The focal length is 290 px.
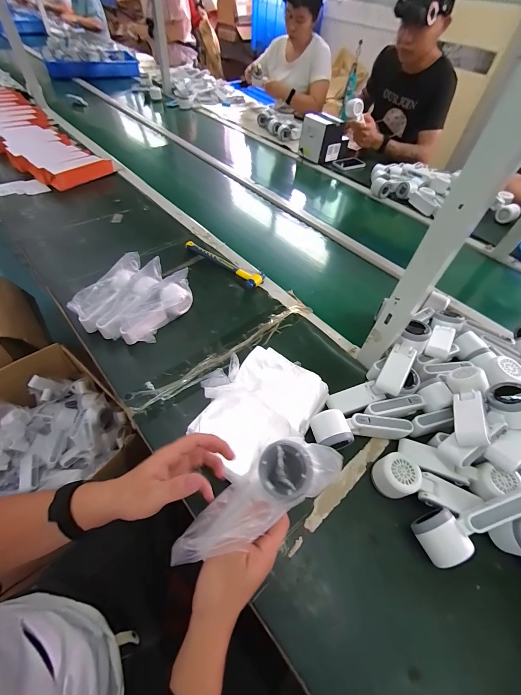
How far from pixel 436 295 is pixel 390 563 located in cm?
55.7

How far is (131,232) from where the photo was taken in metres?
0.840

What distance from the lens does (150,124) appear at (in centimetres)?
140.8

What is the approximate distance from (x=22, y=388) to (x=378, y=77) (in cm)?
198.5

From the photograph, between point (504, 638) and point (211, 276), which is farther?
point (211, 276)

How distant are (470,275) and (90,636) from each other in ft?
4.124

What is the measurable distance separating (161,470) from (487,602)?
0.456 m

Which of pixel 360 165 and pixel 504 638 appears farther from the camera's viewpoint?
pixel 360 165

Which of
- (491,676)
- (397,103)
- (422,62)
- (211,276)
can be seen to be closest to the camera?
(491,676)

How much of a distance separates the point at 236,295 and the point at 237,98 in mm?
1668

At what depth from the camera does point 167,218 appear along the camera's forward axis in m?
0.907

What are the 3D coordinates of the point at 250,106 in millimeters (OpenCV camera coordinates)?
(-59, -1389, 1676)

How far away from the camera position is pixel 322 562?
0.398 m

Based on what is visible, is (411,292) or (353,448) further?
(353,448)

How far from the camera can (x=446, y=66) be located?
1.168 metres

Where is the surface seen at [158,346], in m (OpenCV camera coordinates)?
(-0.211, -0.001, 0.603)

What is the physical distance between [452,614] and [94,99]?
240.3cm

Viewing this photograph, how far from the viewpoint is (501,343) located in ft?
2.055

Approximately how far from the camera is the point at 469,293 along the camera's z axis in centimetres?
99.8

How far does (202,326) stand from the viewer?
0.646 meters

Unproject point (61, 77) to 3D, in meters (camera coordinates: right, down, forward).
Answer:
(-1.203, -1.631, 1.761)

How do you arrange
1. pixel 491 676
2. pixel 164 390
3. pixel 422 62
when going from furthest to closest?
pixel 422 62, pixel 164 390, pixel 491 676

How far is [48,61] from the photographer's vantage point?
1.746 metres
